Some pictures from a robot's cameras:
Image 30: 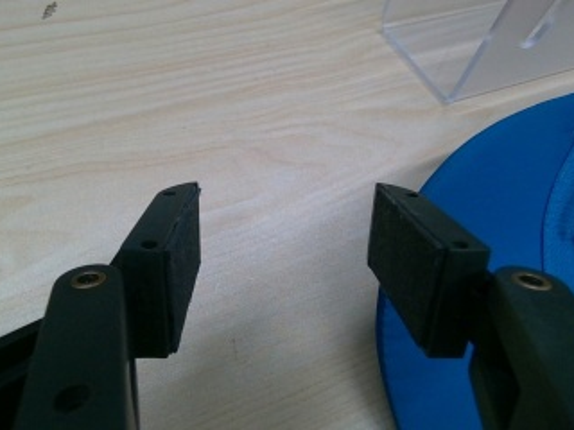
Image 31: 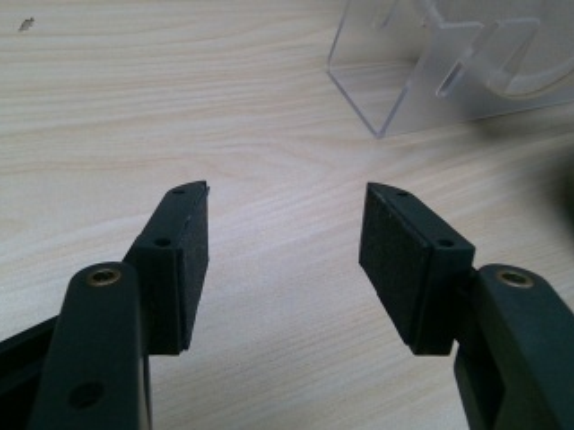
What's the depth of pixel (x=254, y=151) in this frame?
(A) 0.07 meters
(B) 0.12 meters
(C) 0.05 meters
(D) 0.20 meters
D
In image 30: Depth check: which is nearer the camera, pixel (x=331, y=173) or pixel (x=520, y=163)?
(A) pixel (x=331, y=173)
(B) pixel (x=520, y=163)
B
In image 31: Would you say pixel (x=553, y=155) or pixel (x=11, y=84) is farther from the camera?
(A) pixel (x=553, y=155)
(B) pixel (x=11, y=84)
A
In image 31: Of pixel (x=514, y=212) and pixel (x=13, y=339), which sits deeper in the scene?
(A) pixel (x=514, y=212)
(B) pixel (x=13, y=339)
A
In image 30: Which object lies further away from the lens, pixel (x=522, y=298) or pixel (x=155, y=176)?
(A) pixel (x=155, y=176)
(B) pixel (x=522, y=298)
A
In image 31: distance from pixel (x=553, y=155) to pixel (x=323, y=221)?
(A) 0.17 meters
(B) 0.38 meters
A
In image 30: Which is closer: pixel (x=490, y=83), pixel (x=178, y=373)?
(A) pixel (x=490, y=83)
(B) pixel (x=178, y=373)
B
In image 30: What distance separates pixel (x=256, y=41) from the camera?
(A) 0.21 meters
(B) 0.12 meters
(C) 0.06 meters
A
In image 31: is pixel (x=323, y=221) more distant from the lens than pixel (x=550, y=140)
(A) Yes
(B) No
B
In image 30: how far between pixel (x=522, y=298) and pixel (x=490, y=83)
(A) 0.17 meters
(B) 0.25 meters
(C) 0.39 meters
A
